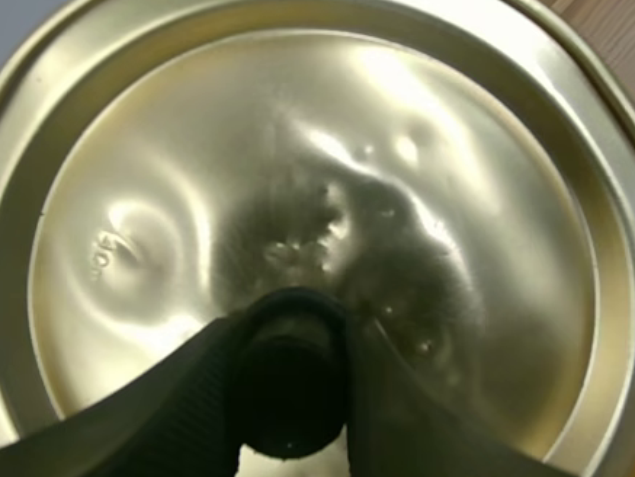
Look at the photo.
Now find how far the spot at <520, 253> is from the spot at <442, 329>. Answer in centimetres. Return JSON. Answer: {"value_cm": 2.7}
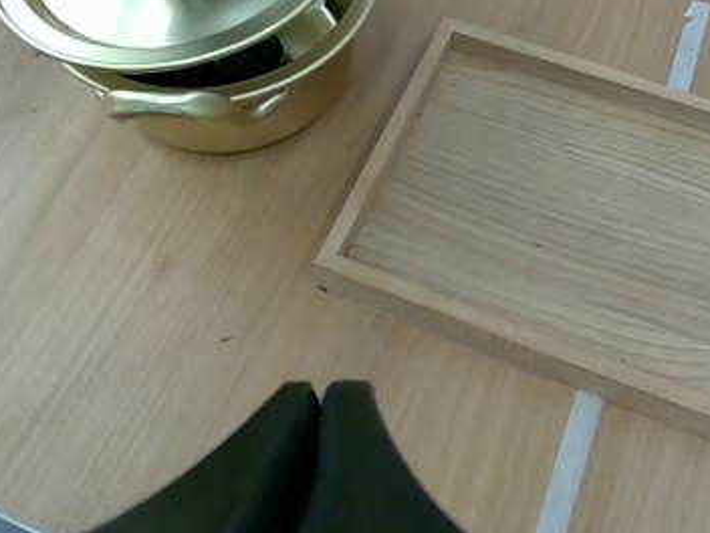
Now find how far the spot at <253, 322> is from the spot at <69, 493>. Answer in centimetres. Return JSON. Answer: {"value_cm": 10.3}
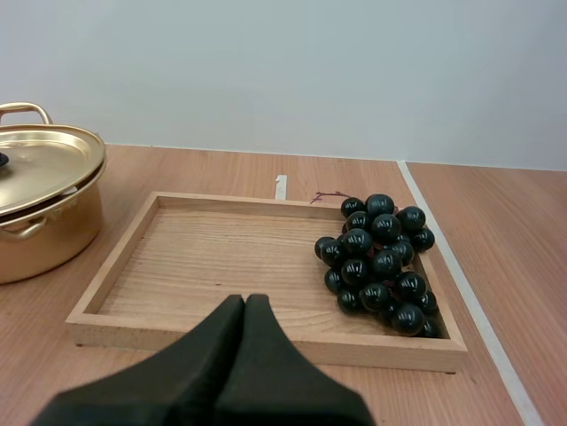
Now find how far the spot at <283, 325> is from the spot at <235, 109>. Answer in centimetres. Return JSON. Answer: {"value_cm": 30.6}
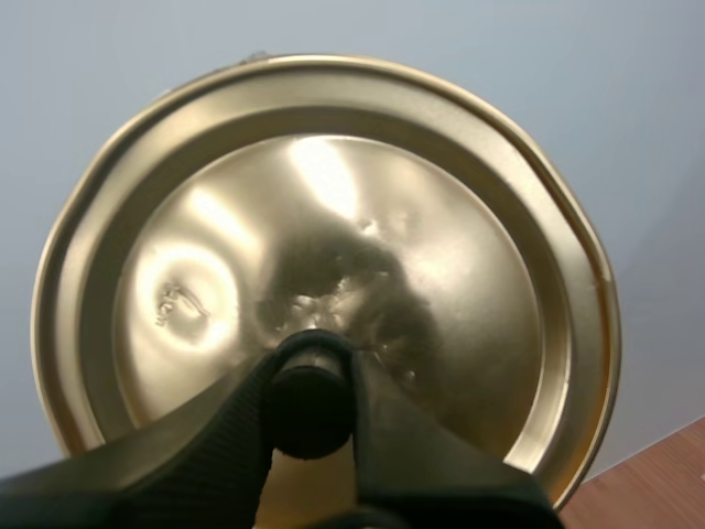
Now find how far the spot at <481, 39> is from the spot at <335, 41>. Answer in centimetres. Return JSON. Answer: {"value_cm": 11.5}
